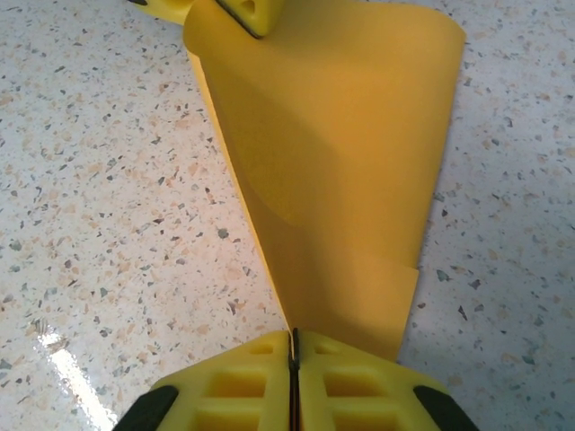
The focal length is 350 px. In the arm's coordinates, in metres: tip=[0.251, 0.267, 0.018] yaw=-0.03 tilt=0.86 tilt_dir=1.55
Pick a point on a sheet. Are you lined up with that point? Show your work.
Sheet: pixel (332, 180)
Going straight down, the gripper lands at: (294, 351)
Offset right in the image: about 0.013 m
Offset up in the image: about 0.052 m
Image right, in the arm's axes = (cos(yaw), sin(yaw)) = (cos(-0.03), sin(-0.03)) = (1.000, -0.030)
Image up, in the arm's axes = (-sin(yaw), cos(yaw)) = (0.030, 1.000)
Move = offset right * image right + offset up * image up = 0.013 * (1.000, -0.030) + 0.052 * (0.030, 1.000) = (0.015, 0.052) m
Target = tip + move = (0.251, 0.267) + (0.015, 0.052) = (0.266, 0.319) m
Length of the move = sqrt(0.015^2 + 0.052^2) = 0.054 m
Lined up (within 0.02 m)? 0.054 >= 0.02, so no
